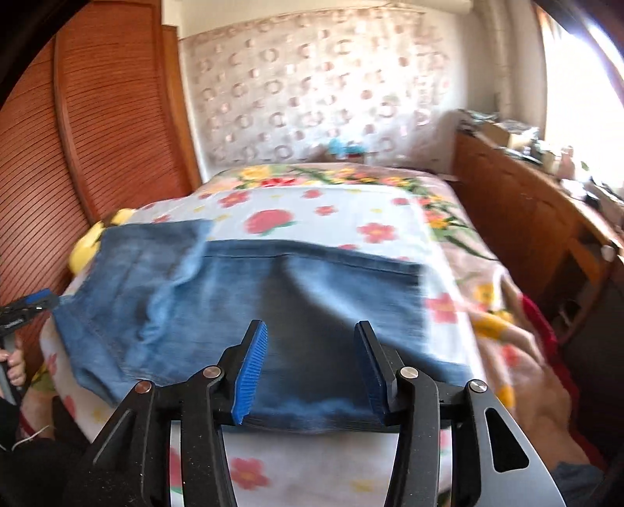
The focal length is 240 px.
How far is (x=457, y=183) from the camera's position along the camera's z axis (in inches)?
65.47

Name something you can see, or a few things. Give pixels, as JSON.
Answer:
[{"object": "wooden sideboard", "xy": [527, 218]}]

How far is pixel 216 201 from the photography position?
0.40 m

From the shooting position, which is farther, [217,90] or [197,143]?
[197,143]

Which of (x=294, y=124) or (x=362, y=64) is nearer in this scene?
(x=362, y=64)

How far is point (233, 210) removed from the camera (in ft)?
1.18

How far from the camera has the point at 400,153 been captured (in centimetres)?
180.0

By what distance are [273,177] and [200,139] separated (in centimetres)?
137.3

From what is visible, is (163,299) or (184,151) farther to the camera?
(184,151)

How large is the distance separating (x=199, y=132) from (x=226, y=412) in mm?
2543

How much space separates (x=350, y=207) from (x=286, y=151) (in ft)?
6.34

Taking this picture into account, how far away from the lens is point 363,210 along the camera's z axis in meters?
0.32

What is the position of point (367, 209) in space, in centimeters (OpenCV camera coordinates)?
(8.2, -7.9, 32.5)

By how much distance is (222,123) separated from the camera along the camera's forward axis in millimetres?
1903

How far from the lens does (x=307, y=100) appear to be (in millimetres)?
1699

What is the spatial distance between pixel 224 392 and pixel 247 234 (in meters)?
0.25

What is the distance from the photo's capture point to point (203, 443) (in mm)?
46

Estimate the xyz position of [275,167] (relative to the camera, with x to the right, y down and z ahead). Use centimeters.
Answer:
(-19.3, -60.6, 141.5)
